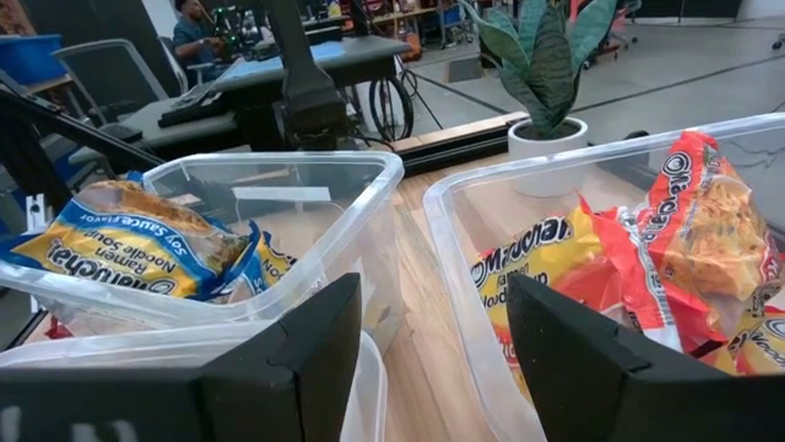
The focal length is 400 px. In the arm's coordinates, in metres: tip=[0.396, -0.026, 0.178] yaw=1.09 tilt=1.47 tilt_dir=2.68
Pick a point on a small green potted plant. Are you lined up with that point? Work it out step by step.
Small green potted plant: pixel (543, 50)
Spot straight below the gripper: (447, 368)
Error right in the image ~ 0.151 m
Error up in the image ~ 0.362 m
Image right, in the arm's axes = (cos(yaw), sin(yaw)) = (cos(1.09), sin(1.09)) = (0.462, 0.887)
Image up, in the arm's axes = (-sin(yaw), cos(yaw)) = (-0.887, 0.462)
Move = error right * image right + error up * image up = 0.151 * (0.462, 0.887) + 0.362 * (-0.887, 0.462) = (-0.251, 0.301) m
New position = tip + move = (0.396, -0.026) + (-0.251, 0.301) = (0.145, 0.275) m
Length of the move = sqrt((-0.251)**2 + 0.301**2) = 0.392 m
Lined up (within 0.02 m)? 0.392 >= 0.02, so no
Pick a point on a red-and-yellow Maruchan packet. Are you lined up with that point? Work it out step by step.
Red-and-yellow Maruchan packet: pixel (702, 222)
Spot straight below the gripper: (447, 368)
Error right in the image ~ 0.142 m
Error up in the image ~ 0.093 m
Image right, in the arm's axes = (cos(yaw), sin(yaw)) = (cos(1.09), sin(1.09)) = (0.462, 0.887)
Image up, in the arm's axes = (-sin(yaw), cos(yaw)) = (-0.887, 0.462)
Move = error right * image right + error up * image up = 0.142 * (0.462, 0.887) + 0.093 * (-0.887, 0.462) = (-0.017, 0.169) m
New position = tip + move = (0.396, -0.026) + (-0.017, 0.169) = (0.379, 0.143) m
Length of the move = sqrt((-0.017)**2 + 0.169**2) = 0.170 m
Lined up (within 0.02 m)? 0.170 >= 0.02, so no
